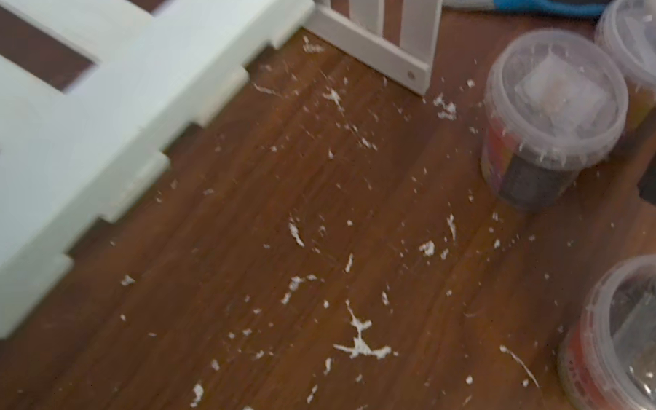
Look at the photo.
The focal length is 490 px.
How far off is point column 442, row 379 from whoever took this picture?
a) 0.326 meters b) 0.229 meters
b)
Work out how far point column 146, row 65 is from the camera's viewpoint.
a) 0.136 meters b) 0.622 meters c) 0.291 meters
a)
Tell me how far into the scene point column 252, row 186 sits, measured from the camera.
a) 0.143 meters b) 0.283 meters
b)
